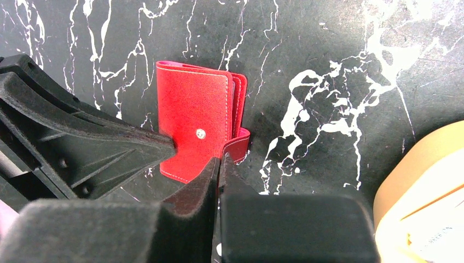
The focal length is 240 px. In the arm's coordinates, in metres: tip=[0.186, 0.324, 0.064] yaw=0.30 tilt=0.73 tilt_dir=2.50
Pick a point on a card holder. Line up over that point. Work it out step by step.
Card holder: at (202, 92)
Going straight down, the gripper lands at: (243, 144)
Gap right in the image ≈ -0.032 m
Gap up in the image ≈ 0.038 m
Image right, in the arm's axes = (cos(yaw), sin(yaw)) = (cos(0.30), sin(0.30)) = (0.955, 0.296)
Image up, in the arm's axes = (-sin(yaw), cos(yaw)) = (-0.296, 0.955)
Move = gap right × image right + gap up × image up = -0.032 × (0.955, 0.296) + 0.038 × (-0.296, 0.955) = (-0.042, 0.027) m
Goal = tip + move = (0.186, 0.324) + (-0.042, 0.027) = (0.144, 0.351) m
Length of the move = √((-0.042)² + 0.027²) = 0.050 m
Lined up before moving (within 0.02 m)? 0.050 ≥ 0.02, so no
